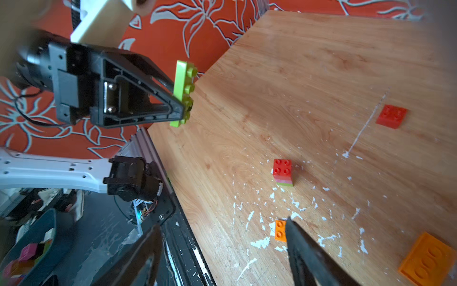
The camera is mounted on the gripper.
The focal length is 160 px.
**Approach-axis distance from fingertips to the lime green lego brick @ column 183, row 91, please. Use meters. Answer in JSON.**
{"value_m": 0.104}

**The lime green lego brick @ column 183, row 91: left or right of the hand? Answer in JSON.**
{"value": "left"}

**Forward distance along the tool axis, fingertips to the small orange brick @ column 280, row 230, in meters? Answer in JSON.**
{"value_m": 0.133}

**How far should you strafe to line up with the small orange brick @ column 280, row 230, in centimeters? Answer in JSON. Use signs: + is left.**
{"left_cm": -10.3}

